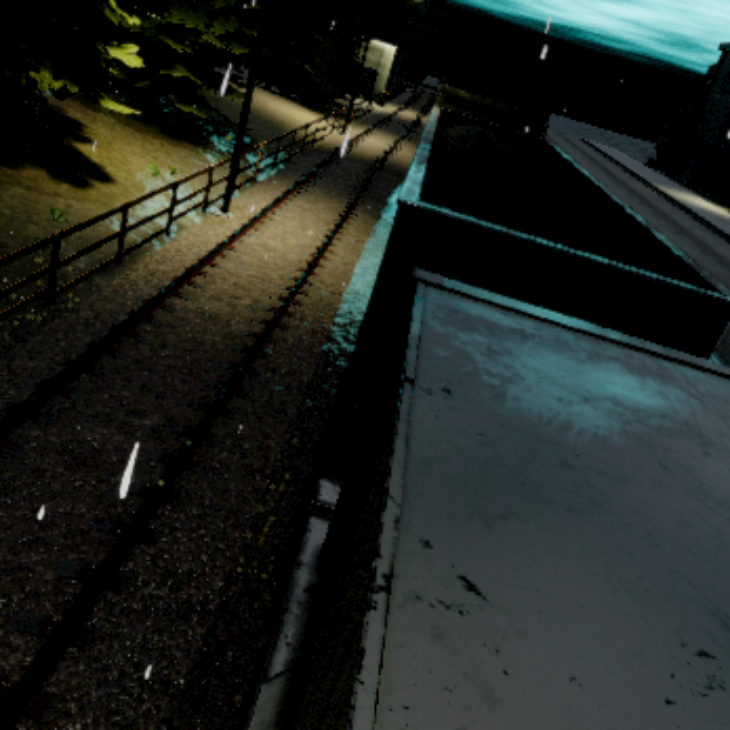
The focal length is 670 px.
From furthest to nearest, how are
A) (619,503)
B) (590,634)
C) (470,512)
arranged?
(619,503) → (470,512) → (590,634)

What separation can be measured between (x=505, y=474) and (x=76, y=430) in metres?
7.31

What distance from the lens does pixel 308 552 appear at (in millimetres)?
5833

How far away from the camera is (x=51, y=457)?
26.5 feet

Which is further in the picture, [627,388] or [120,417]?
[120,417]

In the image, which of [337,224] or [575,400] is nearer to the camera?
[575,400]

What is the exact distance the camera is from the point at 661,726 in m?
1.85

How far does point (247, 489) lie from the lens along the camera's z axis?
8696mm

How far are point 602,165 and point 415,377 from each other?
76679 mm

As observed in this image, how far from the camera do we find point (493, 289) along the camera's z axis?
19.3 ft

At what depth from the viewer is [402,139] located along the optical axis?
141 ft

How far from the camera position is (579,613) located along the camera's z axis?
214 centimetres

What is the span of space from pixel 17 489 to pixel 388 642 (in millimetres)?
6913

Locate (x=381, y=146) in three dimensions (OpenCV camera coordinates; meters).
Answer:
(0.95, -12.71, 38.14)

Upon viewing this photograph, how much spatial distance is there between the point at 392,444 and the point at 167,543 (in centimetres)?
550

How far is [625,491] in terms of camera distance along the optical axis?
2877 mm

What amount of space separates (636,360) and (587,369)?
582 millimetres

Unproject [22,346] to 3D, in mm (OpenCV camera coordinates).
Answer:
(-5227, -312, 10143)

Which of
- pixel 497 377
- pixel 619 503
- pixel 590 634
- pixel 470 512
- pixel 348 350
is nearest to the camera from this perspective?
pixel 590 634

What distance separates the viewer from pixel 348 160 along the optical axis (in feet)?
102

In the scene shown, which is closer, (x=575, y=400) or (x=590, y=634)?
(x=590, y=634)

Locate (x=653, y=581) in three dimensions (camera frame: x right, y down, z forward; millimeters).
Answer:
(988, 736, 2385)

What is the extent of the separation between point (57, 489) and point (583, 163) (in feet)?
227
